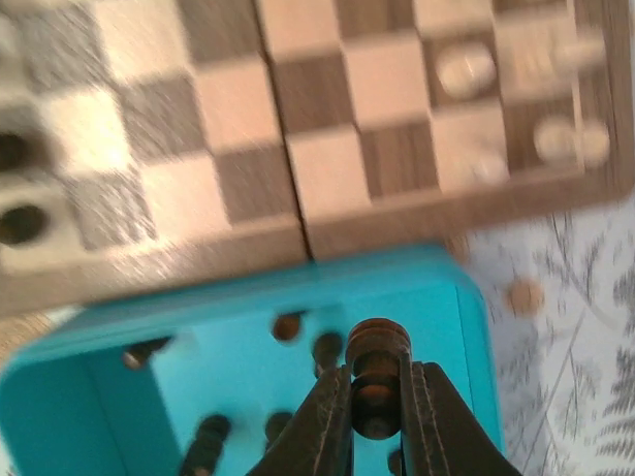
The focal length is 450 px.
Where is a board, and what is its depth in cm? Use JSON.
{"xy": [255, 139], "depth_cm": 17.4}
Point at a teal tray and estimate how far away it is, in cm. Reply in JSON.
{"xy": [97, 418], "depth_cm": 21.4}
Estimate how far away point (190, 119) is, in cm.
17.1
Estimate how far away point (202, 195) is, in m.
0.18
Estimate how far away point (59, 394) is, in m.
0.19
